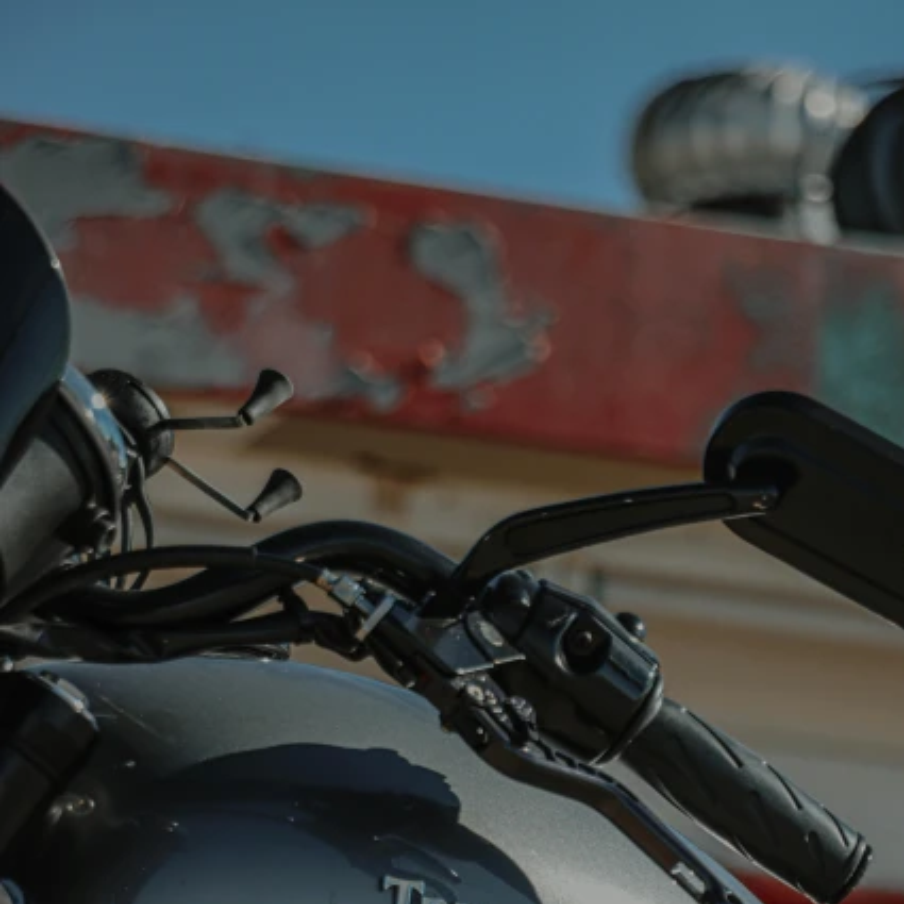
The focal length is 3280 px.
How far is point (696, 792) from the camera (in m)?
1.220
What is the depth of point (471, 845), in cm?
120.1
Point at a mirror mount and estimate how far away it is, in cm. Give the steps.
Position in the image: (596, 530)
Endpoints: (426, 607), (771, 479)
Apparent size = √((771 − 426)² + (607 − 479)²) = 368 px
Real size ≈ 13.1 cm
Distance from the camera = focal length × real size / apparent size = 3280 × 13.1 / 368 = 116.8 cm
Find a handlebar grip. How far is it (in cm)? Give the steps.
Position in the image: (747, 805)
Endpoints: (643, 730), (858, 881)
Apparent size = √((858 − 643)² + (881 − 730)²) = 263 px
Real size ≈ 9.8 cm
Distance from the camera = focal length × real size / apparent size = 3280 × 9.8 / 263 = 122.2 cm
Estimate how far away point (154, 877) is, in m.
1.153
